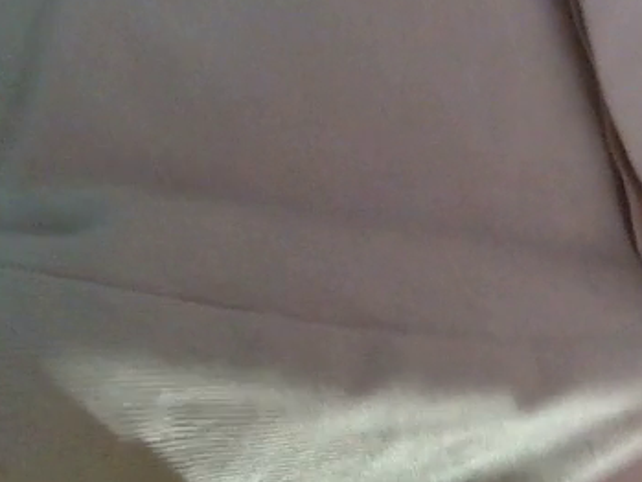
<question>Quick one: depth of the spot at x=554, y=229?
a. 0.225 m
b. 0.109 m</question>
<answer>b. 0.109 m</answer>
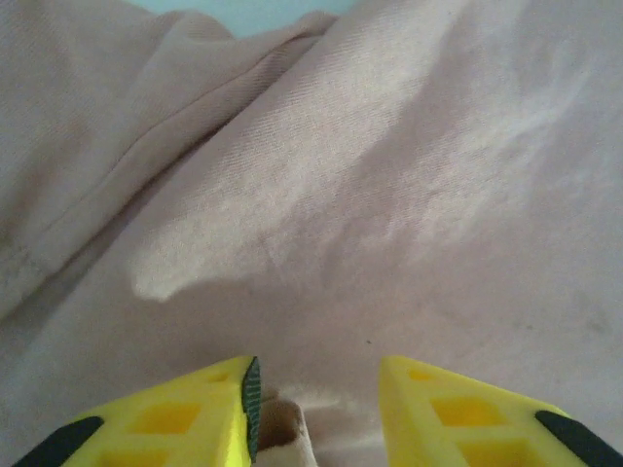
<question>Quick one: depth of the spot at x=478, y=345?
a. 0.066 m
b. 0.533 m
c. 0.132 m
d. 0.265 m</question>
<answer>c. 0.132 m</answer>
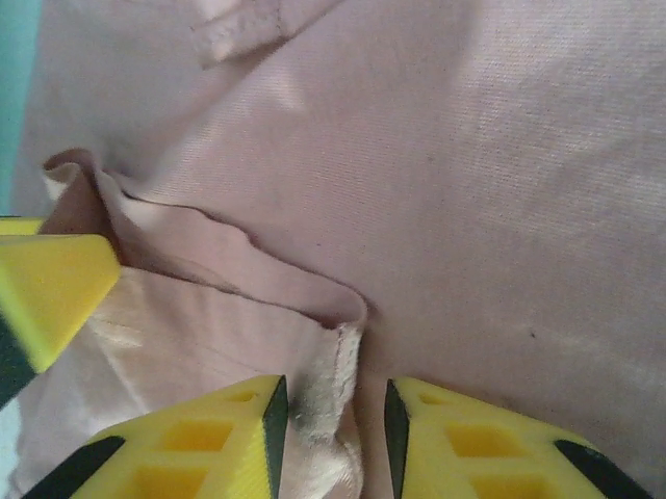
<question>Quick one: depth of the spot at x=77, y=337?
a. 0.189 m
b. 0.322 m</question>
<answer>a. 0.189 m</answer>
